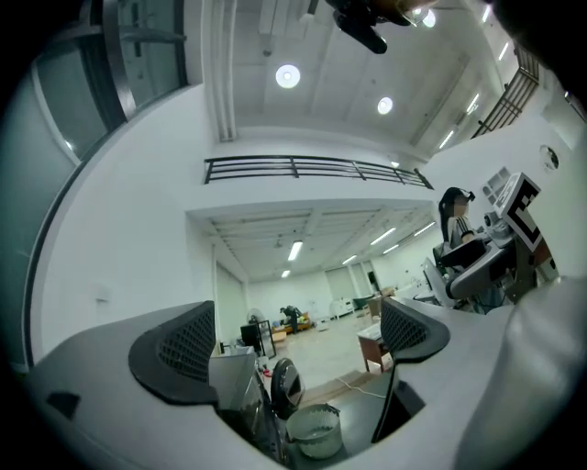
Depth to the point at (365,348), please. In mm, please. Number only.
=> 1336
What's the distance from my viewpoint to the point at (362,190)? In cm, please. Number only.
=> 229.2
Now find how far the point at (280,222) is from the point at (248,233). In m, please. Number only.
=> 0.756
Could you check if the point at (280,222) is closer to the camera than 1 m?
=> No
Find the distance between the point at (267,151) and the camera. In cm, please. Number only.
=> 298.1
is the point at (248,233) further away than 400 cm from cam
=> No
